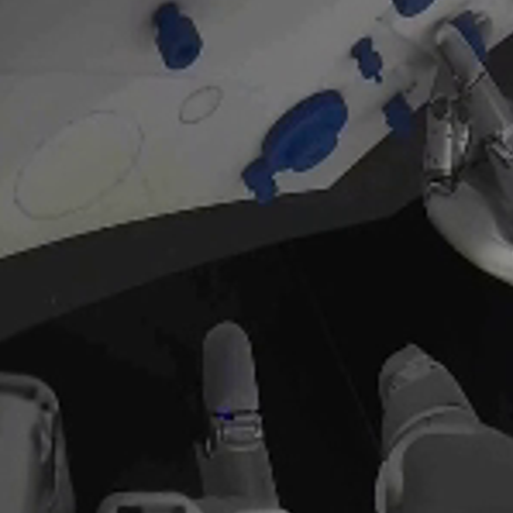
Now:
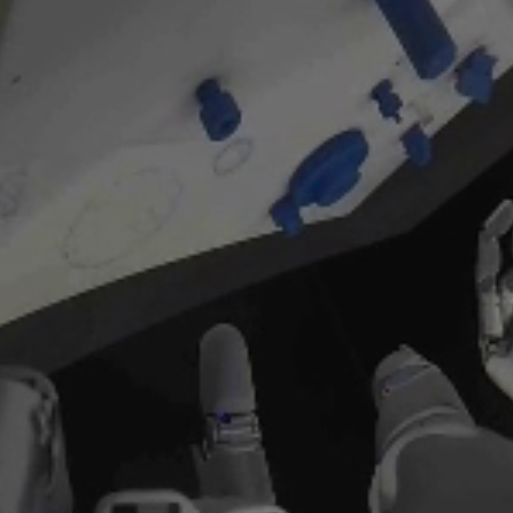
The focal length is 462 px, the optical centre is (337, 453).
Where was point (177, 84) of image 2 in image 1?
[132, 5]
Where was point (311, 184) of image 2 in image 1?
[286, 146]
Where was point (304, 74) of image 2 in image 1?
[276, 14]
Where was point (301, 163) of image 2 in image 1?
[275, 122]
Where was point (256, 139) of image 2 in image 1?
[225, 86]
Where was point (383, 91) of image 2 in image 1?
[364, 49]
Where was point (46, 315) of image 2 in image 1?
[0, 270]
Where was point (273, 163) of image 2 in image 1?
[244, 118]
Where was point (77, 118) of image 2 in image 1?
[20, 35]
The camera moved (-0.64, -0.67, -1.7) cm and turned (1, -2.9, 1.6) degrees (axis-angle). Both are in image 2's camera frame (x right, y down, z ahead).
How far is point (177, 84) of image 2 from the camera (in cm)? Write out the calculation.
In image 1: (132, 5)
Lens distortion: too large to triangulate
Depth ≈ 12.5 cm
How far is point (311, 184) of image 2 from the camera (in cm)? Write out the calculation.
In image 1: (286, 146)
Lens distortion: too large to triangulate
Depth ≈ 27.9 cm
